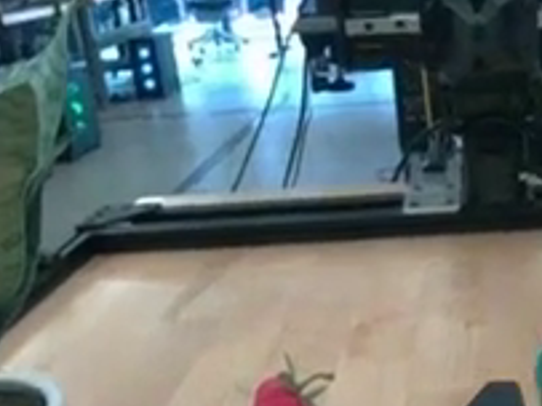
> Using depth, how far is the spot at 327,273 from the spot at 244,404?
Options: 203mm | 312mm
203mm
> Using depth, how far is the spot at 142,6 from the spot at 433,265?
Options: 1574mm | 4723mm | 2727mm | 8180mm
4723mm
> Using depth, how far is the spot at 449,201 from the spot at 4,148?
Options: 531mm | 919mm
531mm
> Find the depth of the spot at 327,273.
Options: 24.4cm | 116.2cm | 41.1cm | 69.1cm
69.1cm
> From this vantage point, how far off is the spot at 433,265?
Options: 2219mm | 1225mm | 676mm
676mm
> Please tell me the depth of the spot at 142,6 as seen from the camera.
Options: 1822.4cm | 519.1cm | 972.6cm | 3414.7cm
519.1cm
